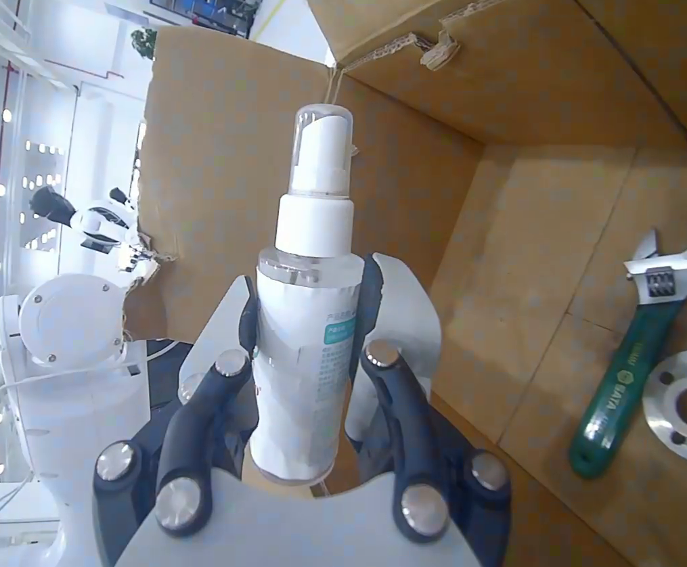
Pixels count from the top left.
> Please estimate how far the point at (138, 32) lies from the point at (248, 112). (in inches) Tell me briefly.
The direct distance between the point at (138, 32) and the point at (248, 112) works out to 291.0in.
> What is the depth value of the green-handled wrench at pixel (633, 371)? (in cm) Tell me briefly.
From where the picture was taken, the green-handled wrench at pixel (633, 371) is about 18.6cm away.
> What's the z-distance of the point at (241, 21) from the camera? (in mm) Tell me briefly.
Measured from the camera, the point at (241, 21) is 4511mm away.
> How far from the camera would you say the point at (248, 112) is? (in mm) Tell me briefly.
The point at (248, 112) has a depth from the camera of 223mm.
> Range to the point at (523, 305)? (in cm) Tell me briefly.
The z-distance from the camera to the point at (523, 305) is 25.1cm.
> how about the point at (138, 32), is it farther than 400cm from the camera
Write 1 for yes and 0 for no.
1
